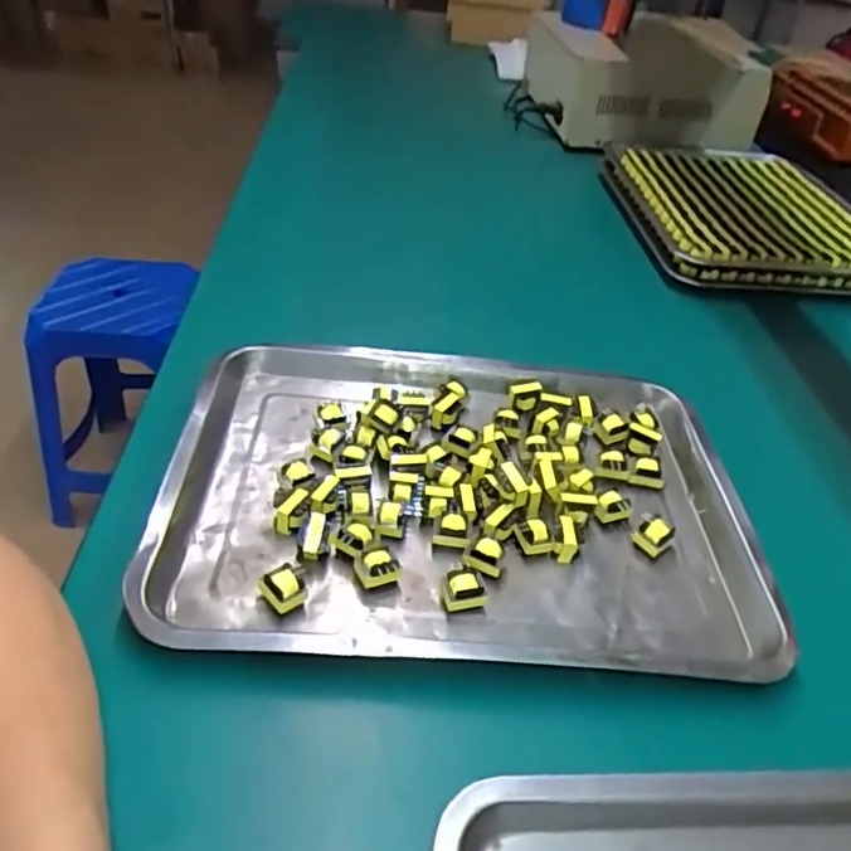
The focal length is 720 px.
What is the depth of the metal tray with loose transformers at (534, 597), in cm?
49.7
